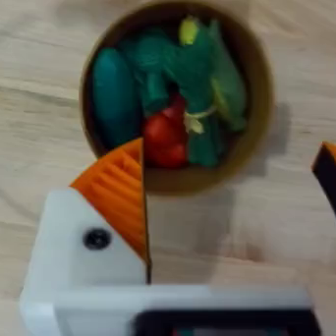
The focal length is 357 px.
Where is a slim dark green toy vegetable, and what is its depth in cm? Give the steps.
Pixel: (114, 98)
Edge pixels: (92, 102), (137, 92)
Apparent size = √((137 - 92)² + (102 - 92)²) = 46 px
Actual size ≈ 3.7 cm
Depth = focal length · actual size / apparent size = 357 · 3.7 / 46 = 28.7 cm
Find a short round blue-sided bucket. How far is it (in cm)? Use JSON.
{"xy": [174, 90], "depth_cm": 29.6}
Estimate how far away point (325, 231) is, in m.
0.374
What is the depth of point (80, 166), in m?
0.362
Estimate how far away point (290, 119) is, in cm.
36.4
